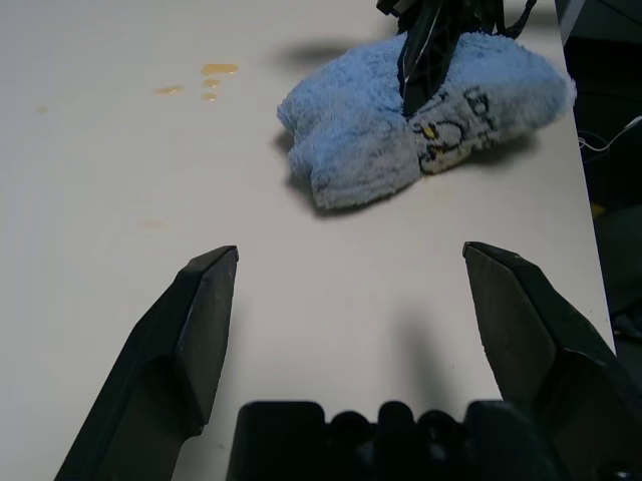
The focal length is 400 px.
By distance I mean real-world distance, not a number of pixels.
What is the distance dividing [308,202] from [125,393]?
0.502ft

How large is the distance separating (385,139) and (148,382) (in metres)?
0.17

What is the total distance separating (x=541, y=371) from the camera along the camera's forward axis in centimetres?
8.1

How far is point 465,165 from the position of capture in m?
0.23

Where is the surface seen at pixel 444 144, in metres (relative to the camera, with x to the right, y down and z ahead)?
(0.069, -0.055, 0.220)

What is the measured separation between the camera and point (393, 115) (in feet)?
0.68

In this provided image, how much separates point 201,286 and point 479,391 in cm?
11.2

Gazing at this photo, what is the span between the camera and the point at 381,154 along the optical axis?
206 mm

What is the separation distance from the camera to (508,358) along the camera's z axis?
0.314ft

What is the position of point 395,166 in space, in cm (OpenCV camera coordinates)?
(4.0, -4.1, 21.2)

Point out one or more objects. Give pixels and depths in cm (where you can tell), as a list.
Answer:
- rag (400, 129): 20.8 cm
- droplets (210, 72)

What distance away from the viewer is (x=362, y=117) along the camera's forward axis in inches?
7.93

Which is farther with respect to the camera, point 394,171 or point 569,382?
point 394,171

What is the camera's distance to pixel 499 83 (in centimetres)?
21.3

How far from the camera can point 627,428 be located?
6.6 centimetres

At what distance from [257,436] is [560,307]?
0.226 ft

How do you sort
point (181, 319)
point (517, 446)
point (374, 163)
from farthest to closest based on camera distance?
point (374, 163)
point (181, 319)
point (517, 446)

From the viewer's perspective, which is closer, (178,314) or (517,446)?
(517,446)
